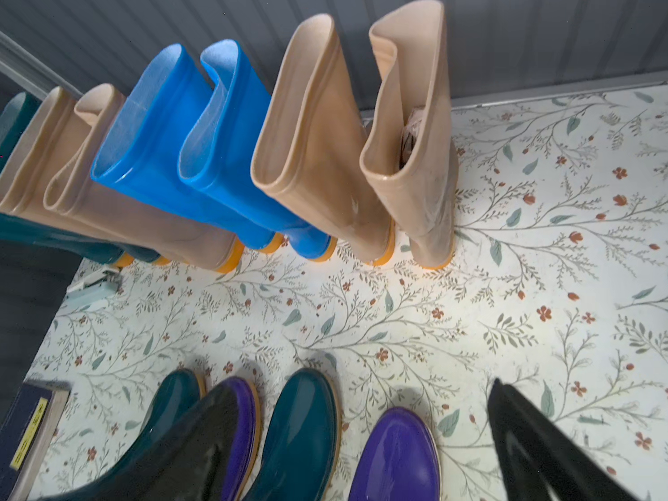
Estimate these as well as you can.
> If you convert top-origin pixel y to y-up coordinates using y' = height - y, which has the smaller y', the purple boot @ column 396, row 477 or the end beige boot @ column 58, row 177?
The purple boot.
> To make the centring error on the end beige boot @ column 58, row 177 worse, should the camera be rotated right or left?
Right.
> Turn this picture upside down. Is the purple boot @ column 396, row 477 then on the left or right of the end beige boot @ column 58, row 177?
Left.
